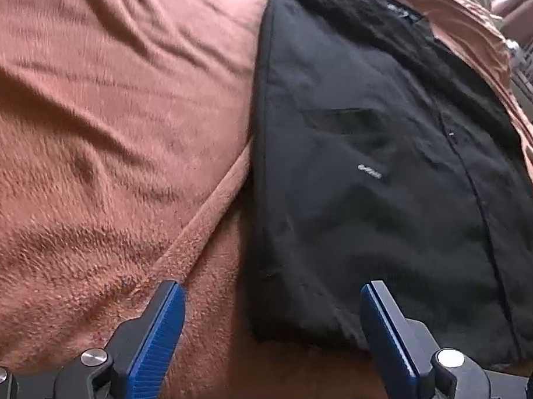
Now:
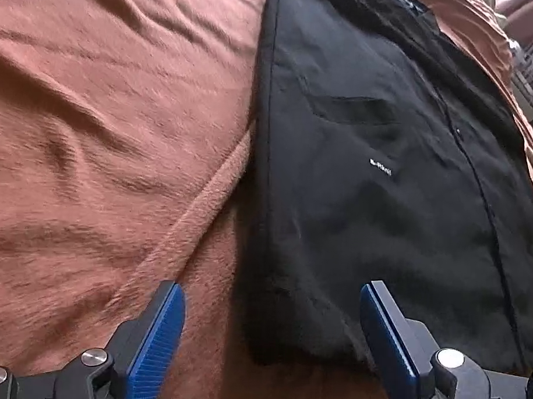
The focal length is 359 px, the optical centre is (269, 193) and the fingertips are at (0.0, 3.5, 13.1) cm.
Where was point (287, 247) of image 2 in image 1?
[282, 243]
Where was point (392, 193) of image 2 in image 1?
[383, 195]
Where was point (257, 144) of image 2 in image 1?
[255, 156]
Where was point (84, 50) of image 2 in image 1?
[99, 78]
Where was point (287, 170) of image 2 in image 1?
[282, 177]
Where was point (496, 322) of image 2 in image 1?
[491, 315]
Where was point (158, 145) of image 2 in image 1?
[169, 160]
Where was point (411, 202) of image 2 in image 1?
[402, 203]
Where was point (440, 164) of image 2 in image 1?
[432, 167]
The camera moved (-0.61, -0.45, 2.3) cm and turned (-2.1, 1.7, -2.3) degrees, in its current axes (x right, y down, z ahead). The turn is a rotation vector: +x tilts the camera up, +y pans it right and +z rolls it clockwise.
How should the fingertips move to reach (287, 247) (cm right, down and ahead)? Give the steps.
In image 1: (282, 243)
Lens distortion: small
Without the rotation = (282, 243) rotated by (2.1, -1.7, 2.3) degrees = (270, 230)
Shift in x = 270 - 287 = -17 px
Pixels from centre = 270 - 269 = 1 px
Depth = (focal length * move right - pixels from centre * move ahead) / shift = (359 * (-0.61) - 1 * 2.3) / (-17) = (-218.99 - 2.3) / (-17) = -221.29 / (-17) = 13.0 cm
Right of the camera = (x - centre x) * depth / focal length = (287 - 269) * 13.0 / 359 = 0.7 cm
Down from the camera = (y - centre y) * depth / focal length = (247 - 193) * 13.0 / 359 = 2.0 cm
Offset = (right, down, depth) - fingertips = (0.7, 2.0, 13.0) - (0.0, 3.5, 13.1) = (0.7, -1.5, -0.1) cm
Would the fingertips close on that exact spot? maybe
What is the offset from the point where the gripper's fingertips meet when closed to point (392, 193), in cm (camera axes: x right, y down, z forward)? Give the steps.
In image 1: (383, 195)
Lens distortion: too large to triangulate
Estimated depth ≈ 19.7 cm
Right of the camera ≈ 7.1 cm
Down from the camera ≈ 0.0 cm
Offset = (right, down, depth) - fingertips = (7.1, 0.0, 19.7) - (0.0, 3.5, 13.1) = (7.1, -3.5, 6.6) cm
Would the fingertips close on that exact spot? no
